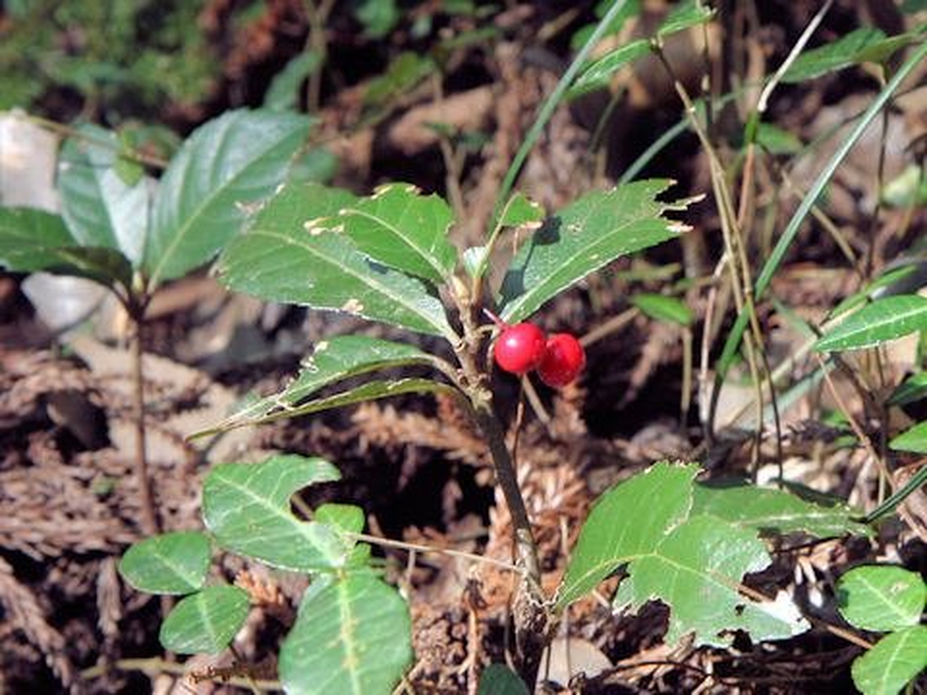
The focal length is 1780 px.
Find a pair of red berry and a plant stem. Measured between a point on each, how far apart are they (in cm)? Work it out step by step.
Pair of red berry: at (539, 354), depth ≈ 28.1 cm
Plant stem: at (526, 551), depth ≈ 28.6 cm
Offset across the image ≈ 3.2 cm
Depth offset = 28.6 - 28.1 = 0.5 cm
Straight-line distance = sqrt(offset across the image^2 + depth offset^2) = sqrt(3.2^2 + 0.5^2) = 3.2 cm
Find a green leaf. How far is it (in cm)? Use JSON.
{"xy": [342, 400], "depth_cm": 27.2}
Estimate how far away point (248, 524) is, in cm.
27.7
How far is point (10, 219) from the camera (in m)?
0.358
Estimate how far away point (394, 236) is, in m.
0.291
